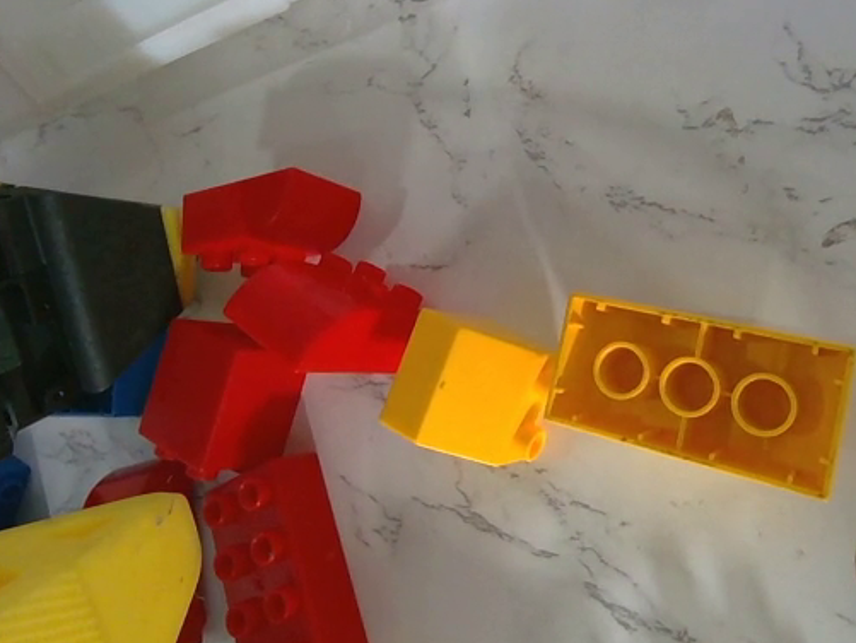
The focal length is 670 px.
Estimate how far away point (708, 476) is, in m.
0.165
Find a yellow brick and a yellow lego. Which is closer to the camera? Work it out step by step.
Yellow brick: pixel (469, 389), depth ≈ 16.8 cm
Yellow lego: pixel (735, 397), depth ≈ 14.4 cm
Compare the depths: 14.4 < 16.8
Closer to the camera: yellow lego
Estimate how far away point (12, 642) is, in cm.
6.3
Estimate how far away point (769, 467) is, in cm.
14.1
